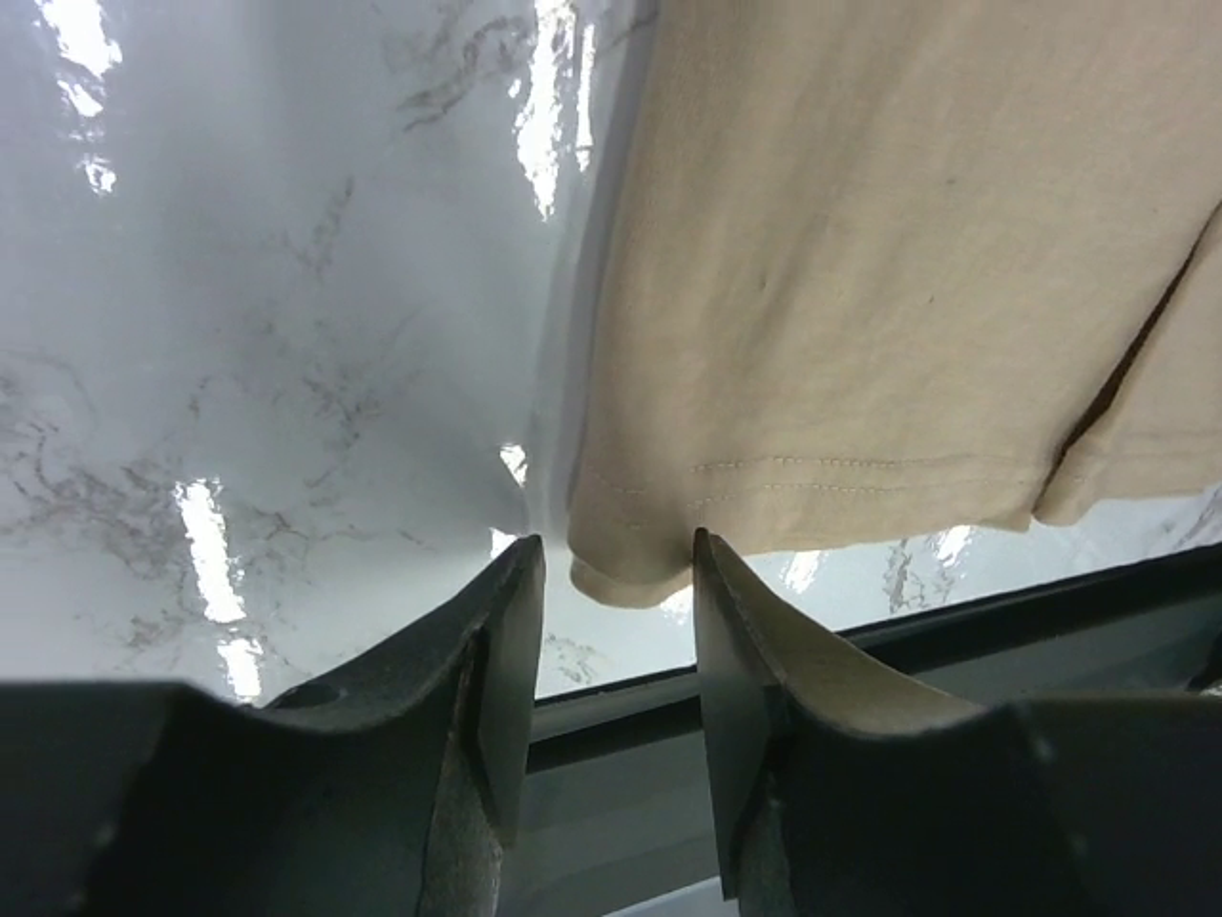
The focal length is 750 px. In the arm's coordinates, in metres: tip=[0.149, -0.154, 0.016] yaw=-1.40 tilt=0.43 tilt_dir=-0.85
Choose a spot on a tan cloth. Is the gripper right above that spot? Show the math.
Tan cloth: pixel (909, 220)
Spot straight below the gripper: (606, 542)
Gap right in the image ≈ 0.061 m
Gap up in the image ≈ 0.058 m
Image right, in the arm's axes = (cos(yaw), sin(yaw)) = (cos(-1.40), sin(-1.40)) = (0.170, -0.985)
Image up, in the arm's axes = (-sin(yaw), cos(yaw)) = (0.985, 0.170)
Move = gap right × image right + gap up × image up = 0.061 × (0.170, -0.985) + 0.058 × (0.985, 0.170) = (0.068, -0.050) m
Goal = tip + move = (0.149, -0.154) + (0.068, -0.050) = (0.217, -0.204) m
Distance to move = √(0.068² + (-0.050)²) = 0.084 m
Lined up (within 0.02 m)? 0.084 ≥ 0.02, so no
